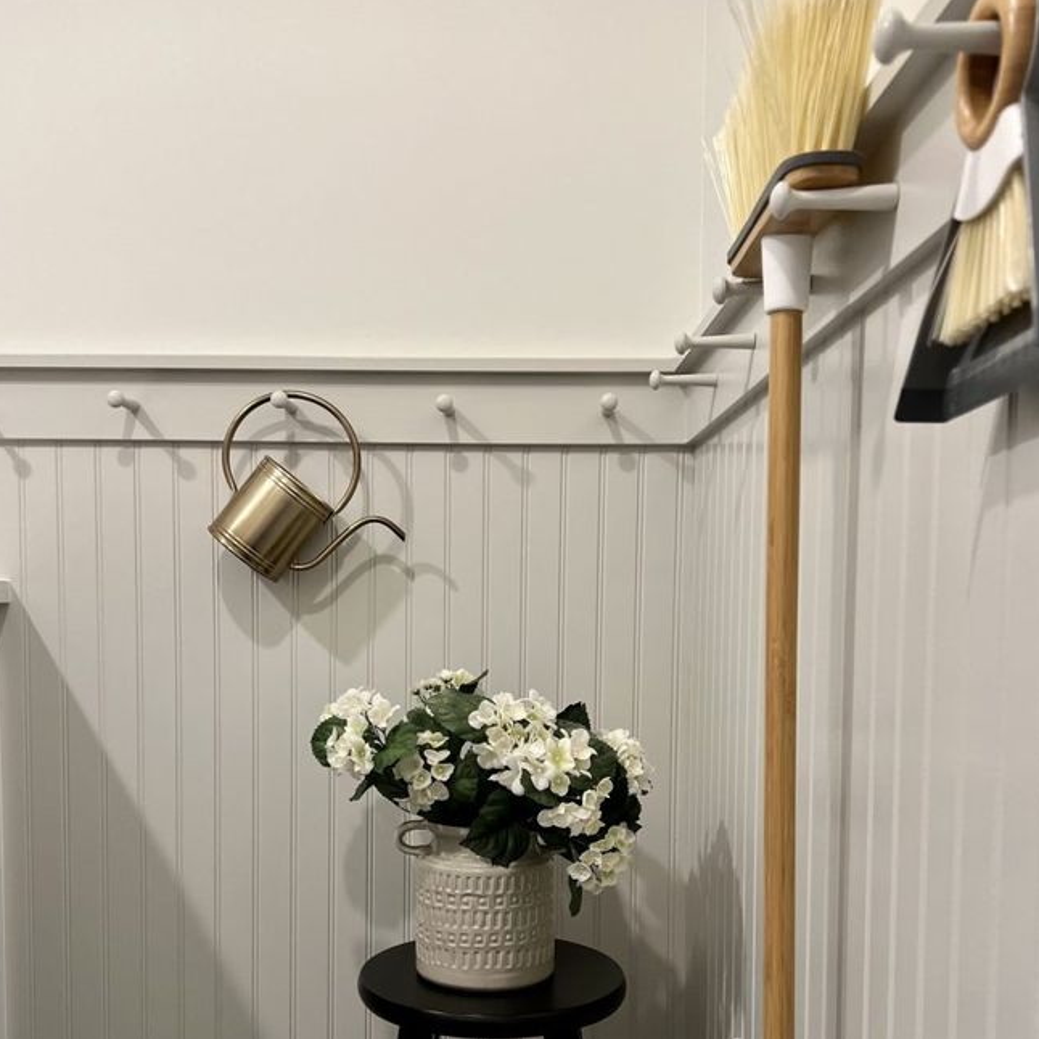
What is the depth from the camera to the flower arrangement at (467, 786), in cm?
120.2
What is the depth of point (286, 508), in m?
1.470
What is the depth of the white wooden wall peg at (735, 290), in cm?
96.3
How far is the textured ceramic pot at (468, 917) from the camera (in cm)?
123.8
